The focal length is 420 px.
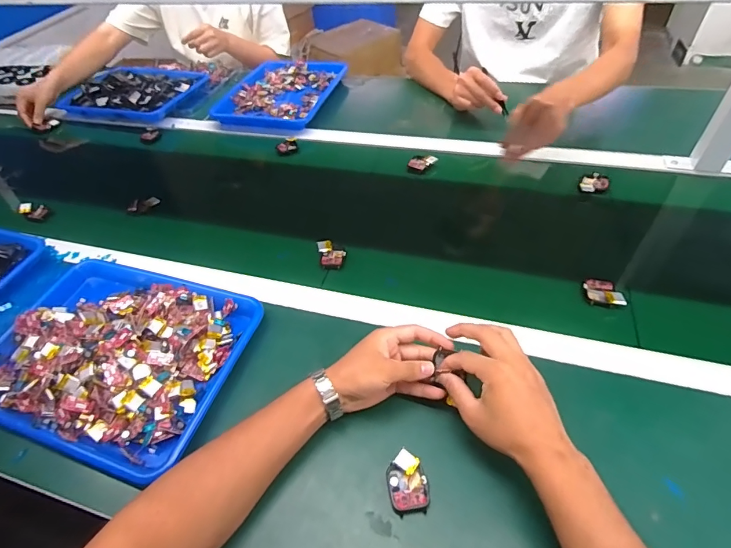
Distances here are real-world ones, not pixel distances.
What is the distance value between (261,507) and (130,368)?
22.5 centimetres

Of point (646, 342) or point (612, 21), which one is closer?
point (646, 342)

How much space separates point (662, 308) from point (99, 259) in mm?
804

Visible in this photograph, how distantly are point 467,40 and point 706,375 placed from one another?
0.84m

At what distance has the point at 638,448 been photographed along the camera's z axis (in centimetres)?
45.0

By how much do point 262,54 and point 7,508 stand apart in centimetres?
112.3

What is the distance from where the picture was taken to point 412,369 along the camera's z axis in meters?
0.45

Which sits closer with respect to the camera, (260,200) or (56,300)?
(56,300)

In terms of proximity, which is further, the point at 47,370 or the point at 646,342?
the point at 646,342

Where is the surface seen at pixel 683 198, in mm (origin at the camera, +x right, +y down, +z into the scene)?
(557, -133, 780)

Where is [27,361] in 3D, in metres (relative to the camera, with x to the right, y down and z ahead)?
(-0.430, 0.112, 0.511)

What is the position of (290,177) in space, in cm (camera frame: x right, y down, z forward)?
(-24.6, -30.9, 134.2)

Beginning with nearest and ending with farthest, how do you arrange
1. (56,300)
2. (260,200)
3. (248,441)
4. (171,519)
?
1. (171,519)
2. (248,441)
3. (56,300)
4. (260,200)

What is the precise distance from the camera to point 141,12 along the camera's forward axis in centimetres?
109.1

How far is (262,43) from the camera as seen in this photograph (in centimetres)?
116.4

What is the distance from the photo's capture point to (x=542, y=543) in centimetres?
38.5

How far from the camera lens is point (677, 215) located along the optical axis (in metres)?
0.80

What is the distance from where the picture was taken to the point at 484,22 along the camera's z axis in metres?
0.97

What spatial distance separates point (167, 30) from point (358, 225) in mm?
776

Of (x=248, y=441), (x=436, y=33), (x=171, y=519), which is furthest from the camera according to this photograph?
(x=436, y=33)

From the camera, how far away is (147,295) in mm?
576

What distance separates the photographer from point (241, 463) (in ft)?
1.27

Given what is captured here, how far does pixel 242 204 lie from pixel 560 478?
127.2cm
